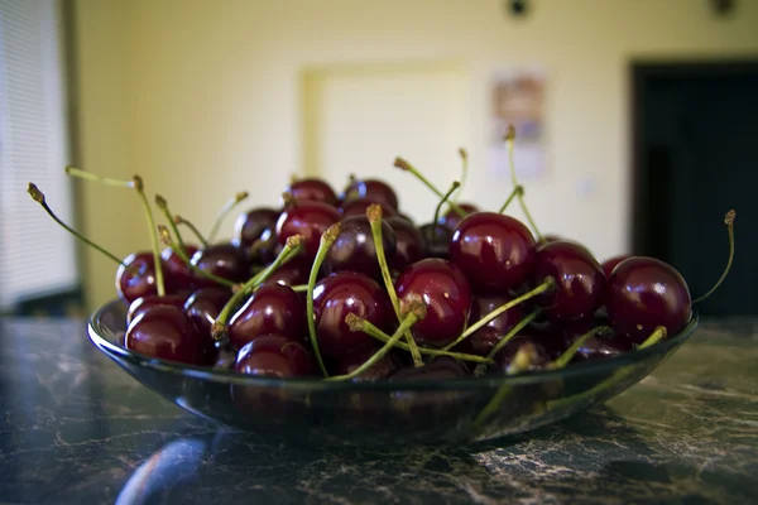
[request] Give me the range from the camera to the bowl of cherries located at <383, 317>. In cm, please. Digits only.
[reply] 26.3
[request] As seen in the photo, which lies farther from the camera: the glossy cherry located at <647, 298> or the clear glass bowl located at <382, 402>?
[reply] glossy cherry
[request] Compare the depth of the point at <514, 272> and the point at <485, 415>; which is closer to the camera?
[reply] point at <485, 415>
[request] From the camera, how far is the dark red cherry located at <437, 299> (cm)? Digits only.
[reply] 25.7
